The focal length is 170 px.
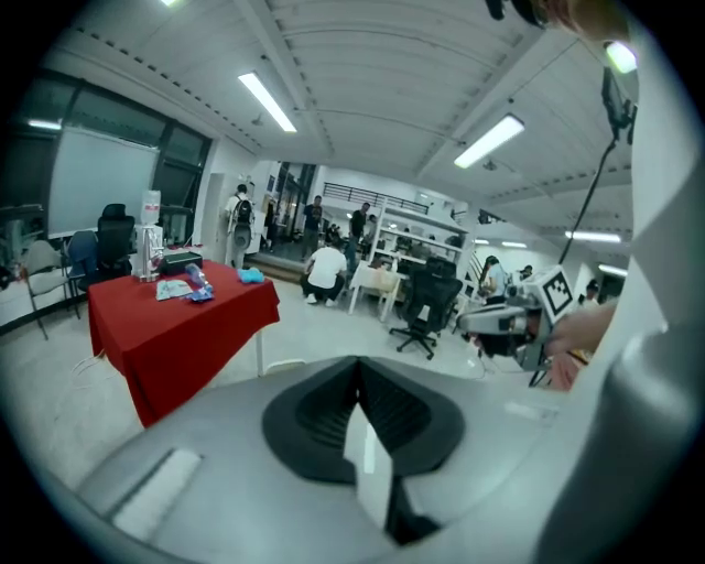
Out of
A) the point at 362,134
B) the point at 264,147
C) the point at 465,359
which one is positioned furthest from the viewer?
the point at 264,147

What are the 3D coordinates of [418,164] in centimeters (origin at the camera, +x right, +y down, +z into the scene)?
(136.0, -235.6, 297.0)

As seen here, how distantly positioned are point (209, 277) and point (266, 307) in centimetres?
36.7

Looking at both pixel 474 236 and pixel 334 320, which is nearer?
pixel 334 320

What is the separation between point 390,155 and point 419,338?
342.8 centimetres

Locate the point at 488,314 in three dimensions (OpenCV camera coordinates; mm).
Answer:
(207, 58, 210)

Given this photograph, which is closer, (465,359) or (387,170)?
(465,359)

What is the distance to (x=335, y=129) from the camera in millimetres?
2341

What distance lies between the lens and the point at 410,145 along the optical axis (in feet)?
7.82

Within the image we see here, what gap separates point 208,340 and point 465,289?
10.735 feet

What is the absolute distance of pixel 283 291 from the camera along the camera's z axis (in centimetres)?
276.8

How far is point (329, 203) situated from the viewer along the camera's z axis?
4.75 meters

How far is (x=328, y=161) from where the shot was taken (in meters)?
3.34

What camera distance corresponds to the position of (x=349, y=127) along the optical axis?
2223 mm

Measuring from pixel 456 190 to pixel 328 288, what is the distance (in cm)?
365.3

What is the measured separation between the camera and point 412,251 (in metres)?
3.35

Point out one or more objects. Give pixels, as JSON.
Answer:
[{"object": "red table", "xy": [177, 321]}]

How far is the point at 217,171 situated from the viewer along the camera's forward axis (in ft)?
7.90
